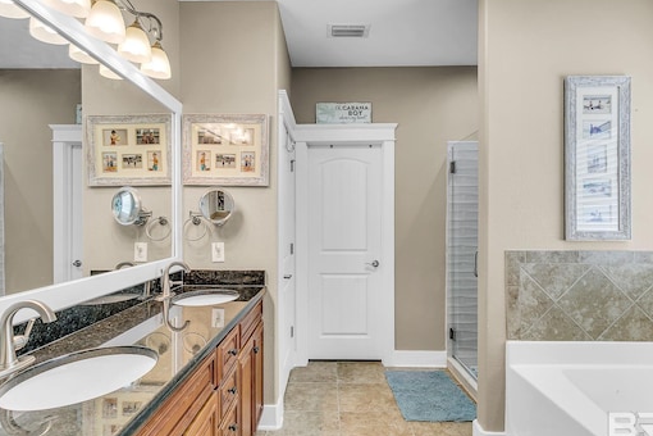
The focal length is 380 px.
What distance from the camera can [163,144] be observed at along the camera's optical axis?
2.22 meters

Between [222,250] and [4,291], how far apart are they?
130 cm

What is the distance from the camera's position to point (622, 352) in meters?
2.08

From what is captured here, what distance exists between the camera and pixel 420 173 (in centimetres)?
348

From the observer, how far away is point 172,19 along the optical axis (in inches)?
93.9

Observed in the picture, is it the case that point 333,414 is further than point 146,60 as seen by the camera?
Yes

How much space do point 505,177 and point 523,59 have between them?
66 cm

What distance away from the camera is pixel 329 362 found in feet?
11.5

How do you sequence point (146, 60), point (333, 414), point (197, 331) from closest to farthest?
point (197, 331), point (146, 60), point (333, 414)

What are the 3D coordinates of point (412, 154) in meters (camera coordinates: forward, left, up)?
(3.49, -0.78, 0.57)

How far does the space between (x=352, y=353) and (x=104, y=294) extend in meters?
2.39

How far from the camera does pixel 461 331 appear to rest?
128 inches

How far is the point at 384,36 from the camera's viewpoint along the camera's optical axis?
9.77 feet

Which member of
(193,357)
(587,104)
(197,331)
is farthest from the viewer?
(587,104)

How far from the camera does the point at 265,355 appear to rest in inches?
95.8

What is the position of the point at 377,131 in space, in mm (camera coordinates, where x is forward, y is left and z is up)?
(3453, -453, 772)

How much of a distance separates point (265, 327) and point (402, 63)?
2549 mm

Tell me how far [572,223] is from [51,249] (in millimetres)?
2447

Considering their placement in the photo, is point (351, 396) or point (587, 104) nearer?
point (587, 104)

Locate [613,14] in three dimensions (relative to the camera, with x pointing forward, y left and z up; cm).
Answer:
(216, -160, 113)

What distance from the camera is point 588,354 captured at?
6.85ft

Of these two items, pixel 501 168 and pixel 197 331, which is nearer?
pixel 197 331

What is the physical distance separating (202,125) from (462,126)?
229 centimetres
